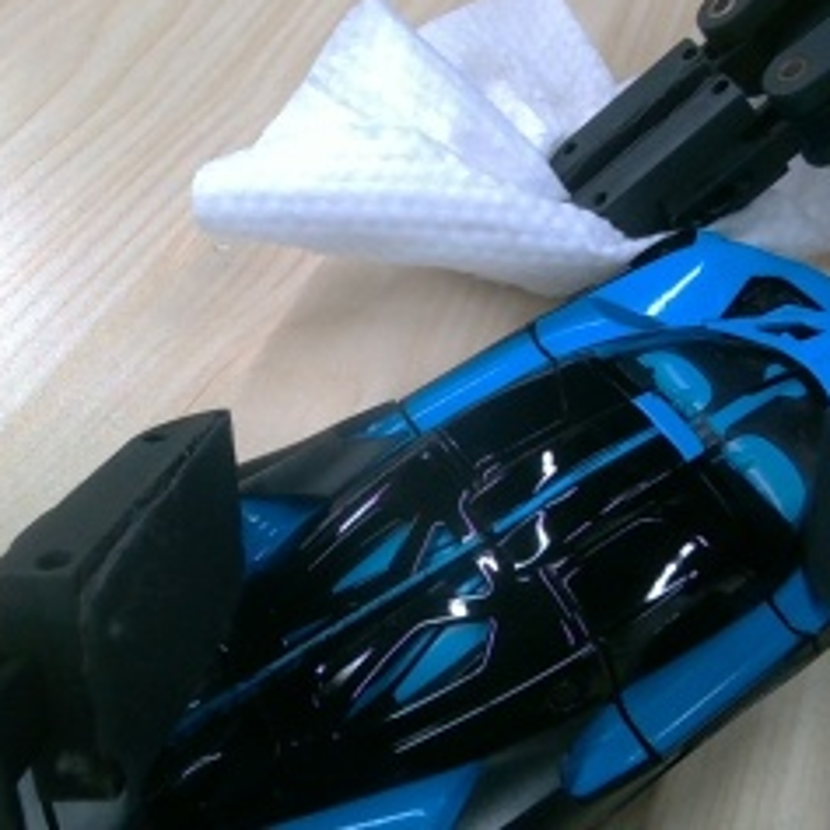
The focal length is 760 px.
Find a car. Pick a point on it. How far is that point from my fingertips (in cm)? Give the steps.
Where the fingertips would meet: at (517, 460), depth ≈ 11.4 cm
Car: at (530, 600), depth ≈ 9.0 cm
Ahead = object depth - fingertip depth = 9.0 - 11.4 = -2.4 cm
Right of the fingertips ≈ 0.0 cm
Down from the fingertips ≈ 1.5 cm
Straight-line distance = √(ahead² + right² + down²) = √((-2.4)² + 0.0² + 1.5²) = 2.8 cm
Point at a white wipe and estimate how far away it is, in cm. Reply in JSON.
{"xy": [393, 173], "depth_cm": 12.8}
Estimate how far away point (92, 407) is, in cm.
14.7
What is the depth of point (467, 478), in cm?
10.0
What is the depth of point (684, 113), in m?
0.13
